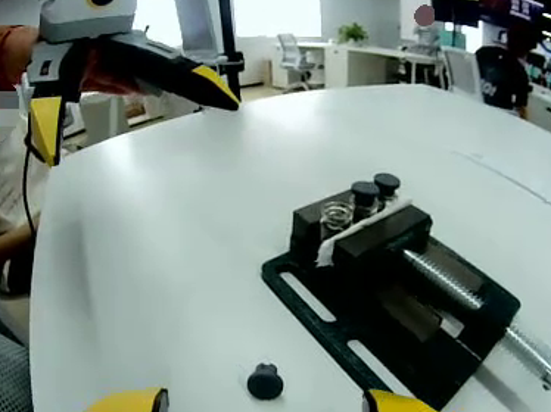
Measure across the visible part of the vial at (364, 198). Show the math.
Actual span ≈ 2.4 cm
Edge pixels: (364, 181), (364, 218)
Span in the image = 218 - 181 = 37 px
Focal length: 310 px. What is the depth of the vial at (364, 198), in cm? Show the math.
Depth = focal length · actual span / span in the image = 310 · 2.4 / 37 = 20.1 cm
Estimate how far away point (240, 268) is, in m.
0.229
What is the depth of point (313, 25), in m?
4.193
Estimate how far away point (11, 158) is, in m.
0.675
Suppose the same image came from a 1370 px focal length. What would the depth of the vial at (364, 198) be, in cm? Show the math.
Depth = focal length · actual span / span in the image = 1370 · 2.4 / 37 = 88.9 cm
